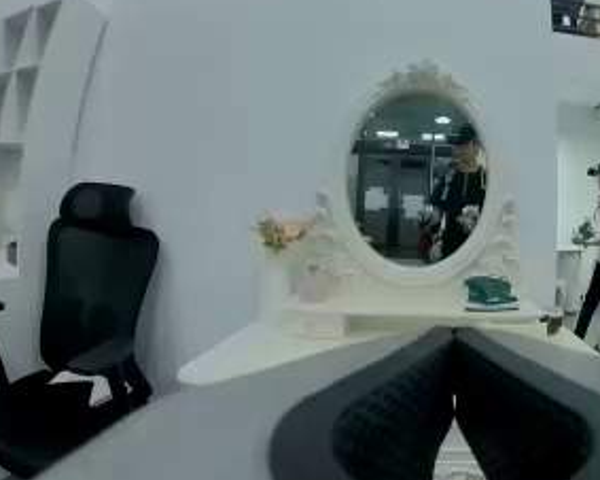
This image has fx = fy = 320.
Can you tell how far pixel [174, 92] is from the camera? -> Estimated at 1237 millimeters.
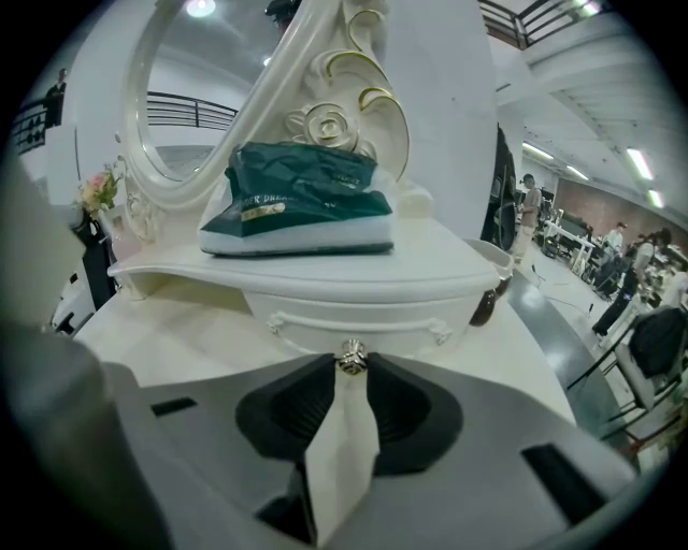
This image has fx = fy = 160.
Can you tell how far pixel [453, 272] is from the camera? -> Estimated at 88 millimeters.
